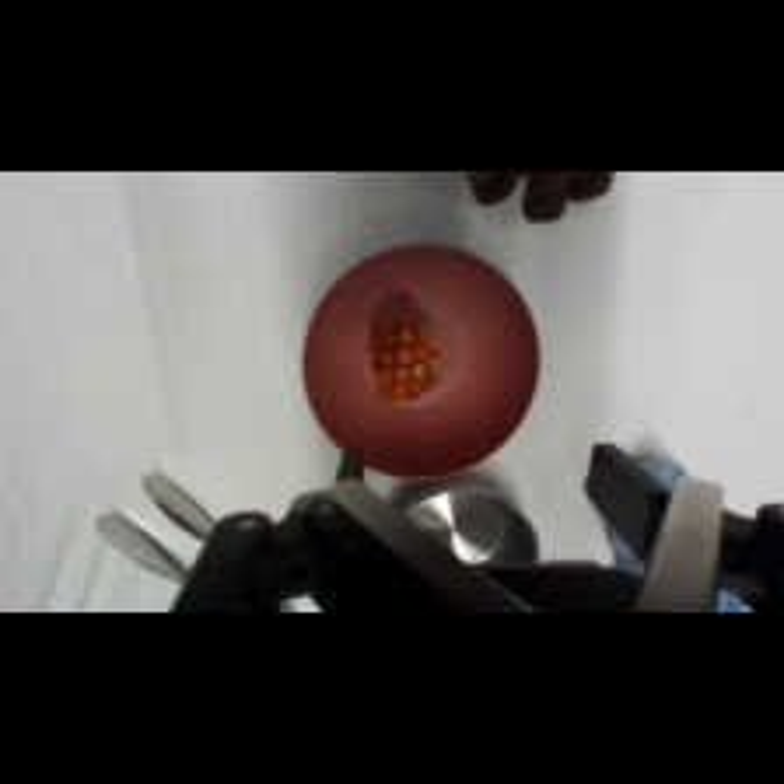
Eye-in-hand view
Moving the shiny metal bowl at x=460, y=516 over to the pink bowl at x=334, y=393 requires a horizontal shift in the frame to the left.
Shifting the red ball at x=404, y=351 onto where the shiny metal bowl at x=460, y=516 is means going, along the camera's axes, 5.4 cm to the right, 15.0 cm down and 4.5 cm forward.
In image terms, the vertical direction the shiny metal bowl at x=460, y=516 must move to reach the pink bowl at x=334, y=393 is up.
